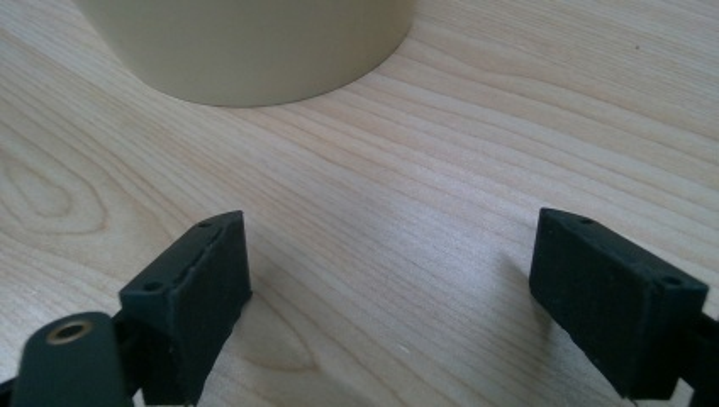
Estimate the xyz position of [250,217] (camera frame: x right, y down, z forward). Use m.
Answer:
(-0.033, 0.005, 0.112)

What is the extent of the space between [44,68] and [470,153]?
16.7 cm

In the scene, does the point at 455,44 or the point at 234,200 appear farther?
the point at 455,44

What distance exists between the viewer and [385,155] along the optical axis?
0.405ft

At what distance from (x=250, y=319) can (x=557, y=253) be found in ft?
0.250

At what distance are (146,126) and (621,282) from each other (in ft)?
0.470

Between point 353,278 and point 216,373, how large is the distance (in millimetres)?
42

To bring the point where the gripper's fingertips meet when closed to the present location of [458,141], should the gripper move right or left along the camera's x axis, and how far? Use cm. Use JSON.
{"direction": "right", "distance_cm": 2.5}

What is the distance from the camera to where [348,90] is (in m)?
0.138

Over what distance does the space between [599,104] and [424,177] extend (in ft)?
0.244

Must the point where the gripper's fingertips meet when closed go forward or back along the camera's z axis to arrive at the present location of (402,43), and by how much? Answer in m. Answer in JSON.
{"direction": "forward", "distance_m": 0.039}

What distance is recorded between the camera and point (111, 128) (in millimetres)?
129

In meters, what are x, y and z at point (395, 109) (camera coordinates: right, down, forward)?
(0.013, -0.034, 0.133)

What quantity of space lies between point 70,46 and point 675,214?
23.0 centimetres

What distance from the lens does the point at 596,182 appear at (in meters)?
0.118

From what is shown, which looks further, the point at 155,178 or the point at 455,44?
the point at 455,44

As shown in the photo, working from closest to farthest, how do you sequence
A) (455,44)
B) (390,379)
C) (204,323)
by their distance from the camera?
(204,323) → (390,379) → (455,44)

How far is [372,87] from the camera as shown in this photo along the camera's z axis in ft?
0.455

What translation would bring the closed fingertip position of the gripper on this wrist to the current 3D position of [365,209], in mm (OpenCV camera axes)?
(-7, -5, 1)

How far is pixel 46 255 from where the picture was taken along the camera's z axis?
106 millimetres

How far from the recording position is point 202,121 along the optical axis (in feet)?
0.429

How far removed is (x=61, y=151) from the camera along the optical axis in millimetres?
124

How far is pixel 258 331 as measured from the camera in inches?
3.77

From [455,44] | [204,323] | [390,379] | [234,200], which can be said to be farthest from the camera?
[455,44]

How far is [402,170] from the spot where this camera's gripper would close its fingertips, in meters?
0.020

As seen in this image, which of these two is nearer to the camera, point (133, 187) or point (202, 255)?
point (202, 255)

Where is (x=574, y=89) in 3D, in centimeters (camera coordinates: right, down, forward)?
(8.1, -4.3, 13.8)
